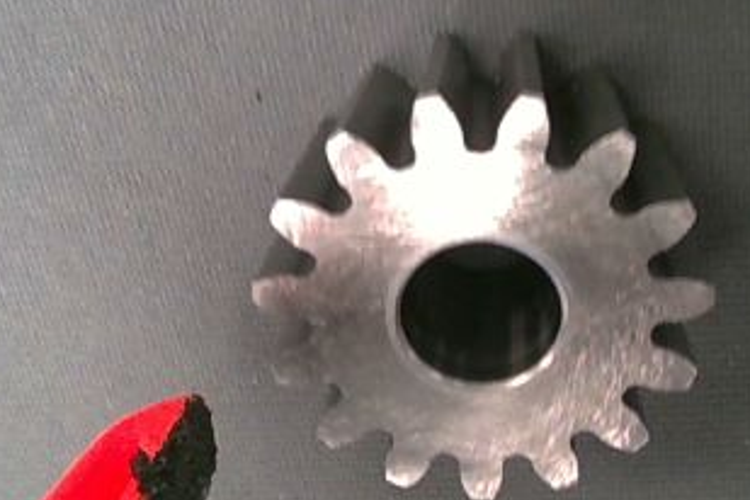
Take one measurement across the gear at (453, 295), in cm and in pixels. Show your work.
Actual size ~ 3.9 cm
Edge pixels: (326, 383), (655, 159)
Apparent size = sqrt((655 - 326)**2 + (383 - 159)**2) = 398 px
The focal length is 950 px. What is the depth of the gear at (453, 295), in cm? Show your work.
Depth = focal length * actual size / apparent size = 950 * 3.9 / 398 = 9.3 cm
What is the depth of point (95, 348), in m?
0.118
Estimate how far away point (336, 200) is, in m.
0.086
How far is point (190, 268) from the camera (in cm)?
11.3
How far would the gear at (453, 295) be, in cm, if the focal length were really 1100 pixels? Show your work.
Depth = focal length * actual size / apparent size = 1100 * 3.9 / 398 = 10.8 cm
